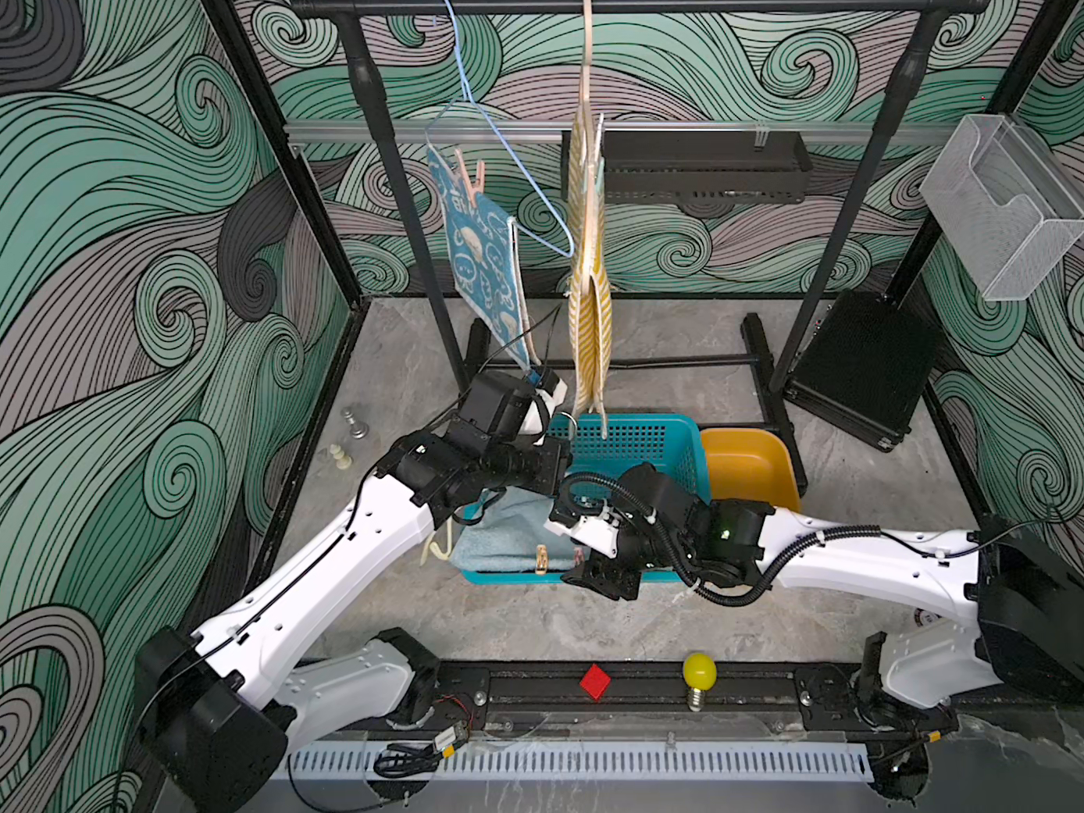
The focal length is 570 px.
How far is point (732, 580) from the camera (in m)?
0.549
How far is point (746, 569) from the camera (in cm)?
54.8
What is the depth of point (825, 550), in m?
0.510
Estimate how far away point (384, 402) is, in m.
1.070
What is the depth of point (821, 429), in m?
1.026
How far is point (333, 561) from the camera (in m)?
0.453
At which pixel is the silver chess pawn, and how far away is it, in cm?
(359, 430), 100.4 cm
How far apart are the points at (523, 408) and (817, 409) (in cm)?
63.3
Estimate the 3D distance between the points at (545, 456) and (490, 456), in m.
0.090
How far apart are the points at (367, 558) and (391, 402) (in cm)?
64.2
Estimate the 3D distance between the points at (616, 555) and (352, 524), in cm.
30.7
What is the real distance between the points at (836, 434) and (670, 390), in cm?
30.5
